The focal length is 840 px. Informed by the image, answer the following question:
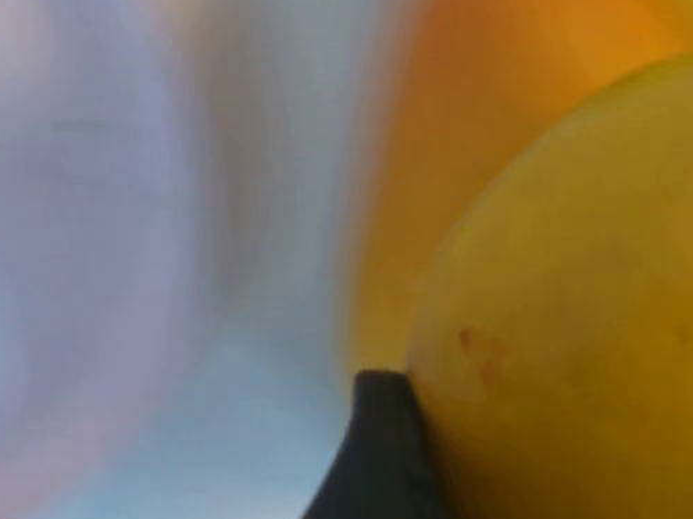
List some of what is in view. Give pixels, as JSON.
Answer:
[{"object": "yellow fruit", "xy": [595, 376]}]

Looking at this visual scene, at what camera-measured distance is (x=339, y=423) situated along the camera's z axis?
19.1 centimetres

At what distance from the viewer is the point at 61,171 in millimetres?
171

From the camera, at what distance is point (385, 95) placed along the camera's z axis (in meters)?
0.177

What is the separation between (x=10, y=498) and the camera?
188 millimetres

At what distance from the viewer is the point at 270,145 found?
177mm

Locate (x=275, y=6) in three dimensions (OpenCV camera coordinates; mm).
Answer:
(-14, -52, 171)

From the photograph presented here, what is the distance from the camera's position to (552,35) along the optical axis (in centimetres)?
17.6

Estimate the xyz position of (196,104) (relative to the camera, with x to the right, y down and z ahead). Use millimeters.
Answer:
(-31, -32, 173)

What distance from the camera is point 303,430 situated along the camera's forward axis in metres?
0.191

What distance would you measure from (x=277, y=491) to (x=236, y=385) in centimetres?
2.8

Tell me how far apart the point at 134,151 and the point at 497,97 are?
7.6 centimetres

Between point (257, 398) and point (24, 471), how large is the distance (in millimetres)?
55

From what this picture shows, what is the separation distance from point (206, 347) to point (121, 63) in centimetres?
6.3

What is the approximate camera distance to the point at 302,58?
6.84 inches
